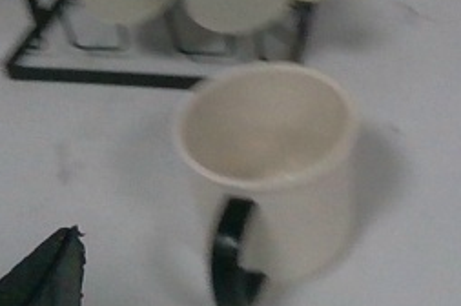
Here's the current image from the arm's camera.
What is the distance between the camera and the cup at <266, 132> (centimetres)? 44.2
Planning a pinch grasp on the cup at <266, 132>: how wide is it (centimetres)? 8.0
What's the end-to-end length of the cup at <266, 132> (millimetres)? 121
